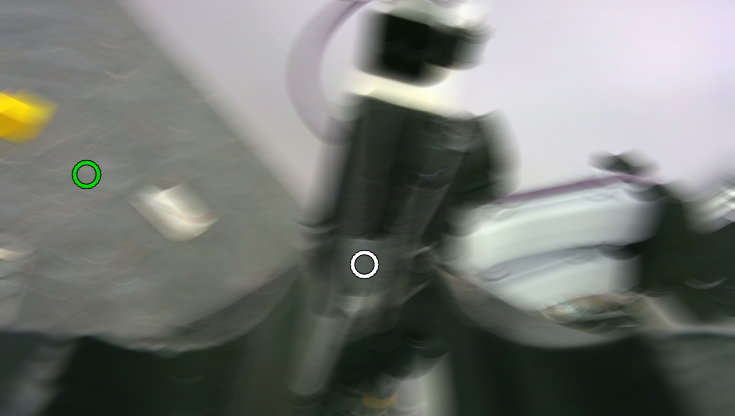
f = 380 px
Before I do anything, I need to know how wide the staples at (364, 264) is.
0.013 metres
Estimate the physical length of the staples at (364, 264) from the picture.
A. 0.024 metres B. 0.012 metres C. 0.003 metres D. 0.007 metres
A
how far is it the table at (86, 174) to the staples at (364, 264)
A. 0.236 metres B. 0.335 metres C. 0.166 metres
B
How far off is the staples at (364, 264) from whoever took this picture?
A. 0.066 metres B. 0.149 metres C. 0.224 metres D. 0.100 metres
B
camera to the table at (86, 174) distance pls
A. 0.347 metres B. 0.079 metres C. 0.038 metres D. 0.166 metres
A
